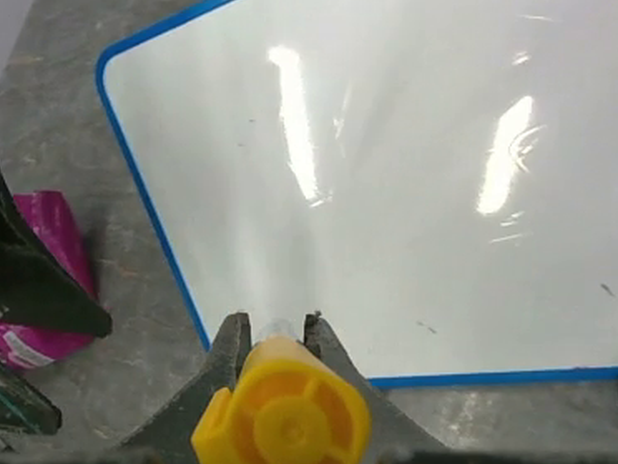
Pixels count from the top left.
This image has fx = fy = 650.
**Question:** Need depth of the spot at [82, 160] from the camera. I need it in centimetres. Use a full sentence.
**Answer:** Seen from the camera, the spot at [82, 160] lies at a depth of 59.0 cm.

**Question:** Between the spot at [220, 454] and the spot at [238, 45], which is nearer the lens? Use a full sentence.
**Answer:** In the comparison between the spot at [238, 45] and the spot at [220, 454], the closer to the camera is the spot at [220, 454].

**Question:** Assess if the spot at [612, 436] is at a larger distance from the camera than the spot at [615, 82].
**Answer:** yes

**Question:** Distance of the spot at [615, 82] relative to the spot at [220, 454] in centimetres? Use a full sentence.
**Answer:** The spot at [220, 454] and the spot at [615, 82] sit about 22.8 cm from each other.

